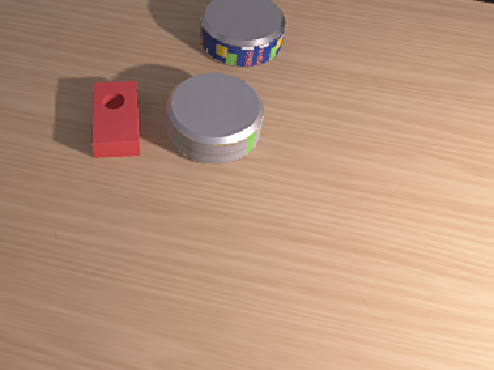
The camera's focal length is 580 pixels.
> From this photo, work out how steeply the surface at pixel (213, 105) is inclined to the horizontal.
approximately 0°
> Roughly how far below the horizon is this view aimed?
approximately 54°
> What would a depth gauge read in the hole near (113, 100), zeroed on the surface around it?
approximately 0.012 m
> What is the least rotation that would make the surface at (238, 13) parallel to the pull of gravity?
approximately 90°
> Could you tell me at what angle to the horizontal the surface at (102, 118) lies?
approximately 0°
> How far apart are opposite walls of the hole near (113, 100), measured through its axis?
approximately 0.020 m
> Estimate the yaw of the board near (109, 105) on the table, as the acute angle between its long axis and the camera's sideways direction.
approximately 81°
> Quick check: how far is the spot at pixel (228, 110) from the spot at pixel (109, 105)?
approximately 0.114 m
